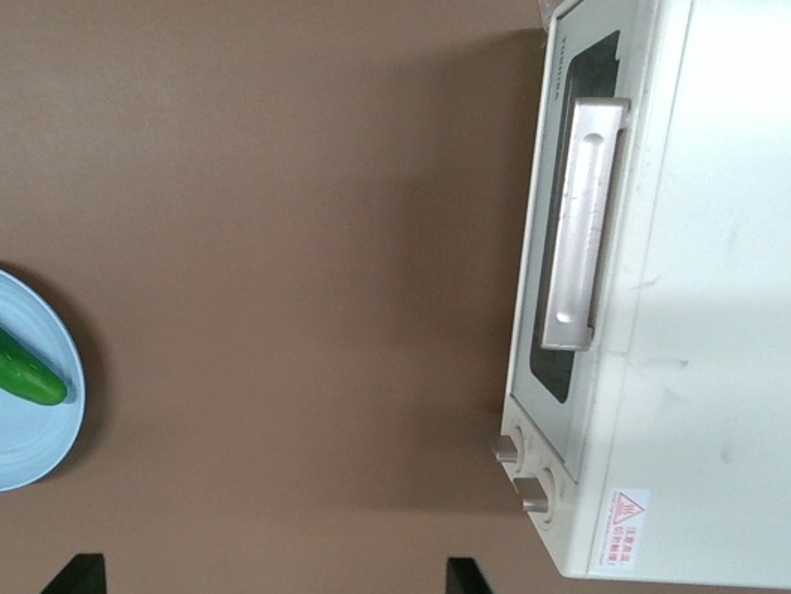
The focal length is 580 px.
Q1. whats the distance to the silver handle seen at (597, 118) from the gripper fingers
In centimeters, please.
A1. Roughly 27.3 centimeters.

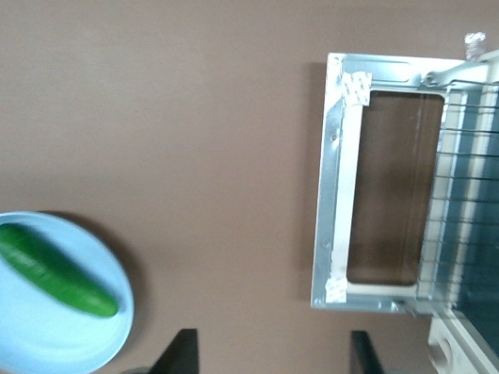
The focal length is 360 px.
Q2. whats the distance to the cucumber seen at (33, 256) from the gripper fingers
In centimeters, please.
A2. Roughly 40.5 centimeters.

